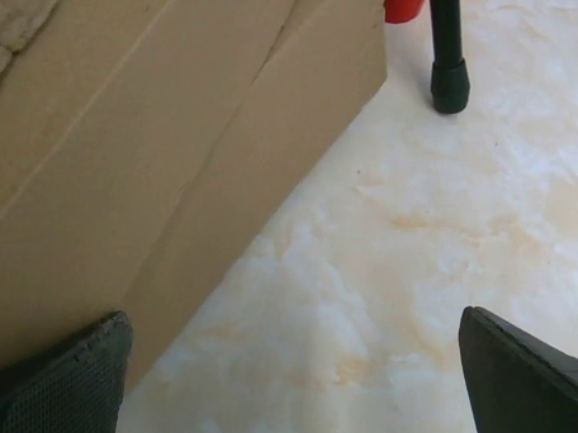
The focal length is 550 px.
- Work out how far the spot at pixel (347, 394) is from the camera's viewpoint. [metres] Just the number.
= 0.209
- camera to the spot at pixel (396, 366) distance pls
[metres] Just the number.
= 0.216
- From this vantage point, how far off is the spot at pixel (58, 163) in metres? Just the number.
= 0.108
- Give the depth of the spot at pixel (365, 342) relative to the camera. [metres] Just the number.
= 0.219
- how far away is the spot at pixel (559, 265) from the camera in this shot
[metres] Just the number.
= 0.246
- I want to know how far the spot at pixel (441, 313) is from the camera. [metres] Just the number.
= 0.229
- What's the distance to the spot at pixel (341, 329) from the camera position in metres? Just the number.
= 0.221
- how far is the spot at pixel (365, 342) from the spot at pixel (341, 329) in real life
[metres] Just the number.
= 0.011
